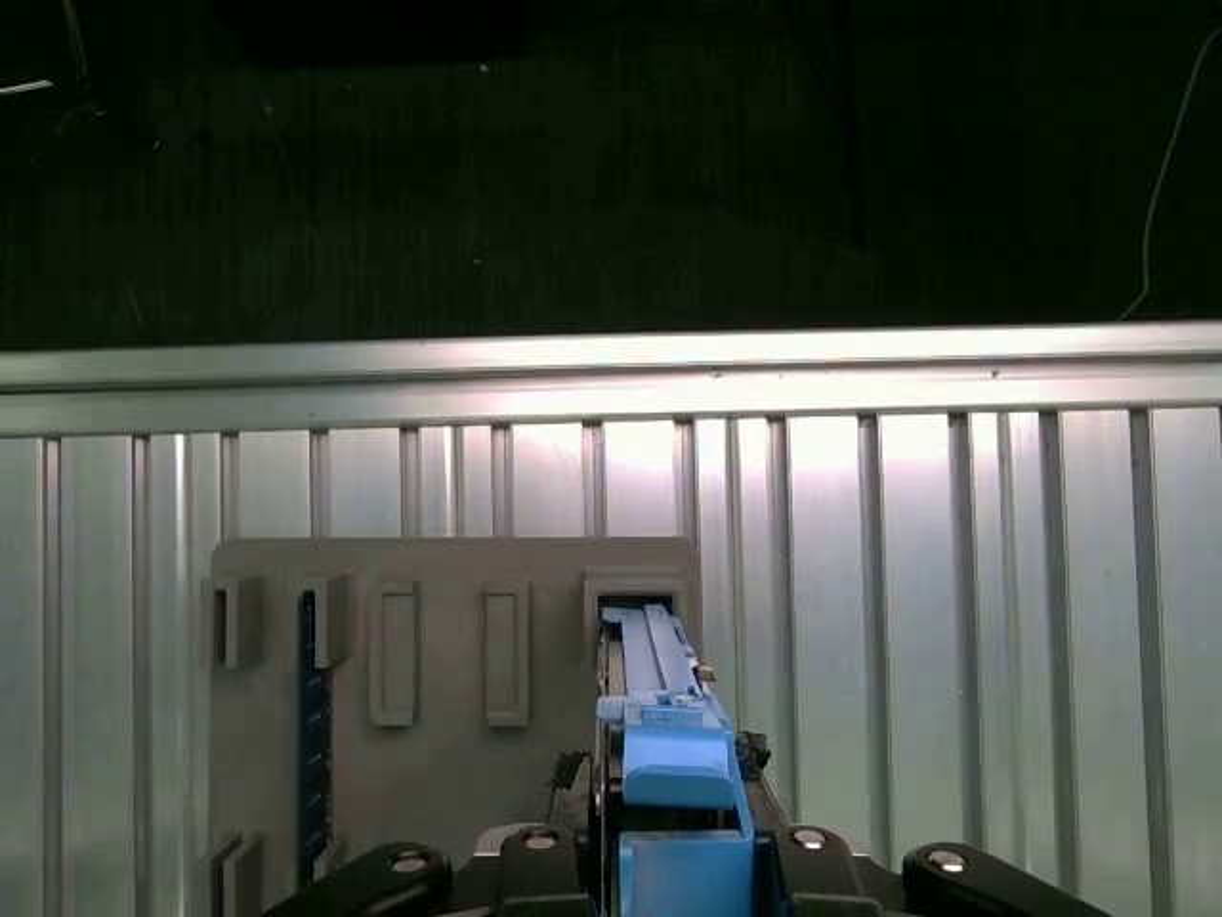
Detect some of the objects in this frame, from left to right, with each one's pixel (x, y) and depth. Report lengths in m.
- dark blue plastic strip: [314, 684], 0.298 m
- gray plastic board: [461, 671], 0.313 m

